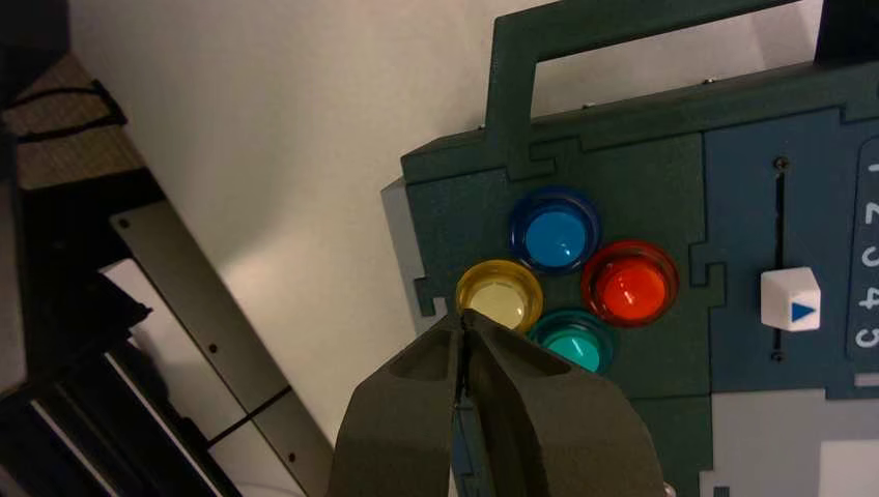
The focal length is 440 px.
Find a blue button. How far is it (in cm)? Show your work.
Position in the image: (554, 231)
Edge pixels: (509, 230), (600, 230)
Size in the image = 600 - 509 = 91 px
Actual size ≈ 3.1 cm
Distance from the camera = focal length · actual size / size in the image = 440 · 3.1 / 91 = 15.0 cm
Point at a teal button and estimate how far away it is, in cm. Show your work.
Position in the image: (572, 340)
Edge pixels: (542, 318), (613, 355)
Size in the image = √((613 - 542)² + (355 - 318)²) = 80 px
Actual size ≈ 2.9 cm
Distance from the camera = focal length · actual size / size in the image = 440 · 2.9 / 80 = 15.9 cm
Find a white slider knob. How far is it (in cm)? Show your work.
Position in the image: (791, 298)
Edge pixels: (790, 268), (790, 331)
Size in the image = 331 - 268 = 63 px
Actual size ≈ 2.0 cm
Distance from the camera = focal length · actual size / size in the image = 440 · 2.0 / 63 = 14.0 cm
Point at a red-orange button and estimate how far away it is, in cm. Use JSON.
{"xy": [629, 285], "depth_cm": 14.8}
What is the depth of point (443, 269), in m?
0.169
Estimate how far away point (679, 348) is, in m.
0.162
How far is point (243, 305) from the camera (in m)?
0.298
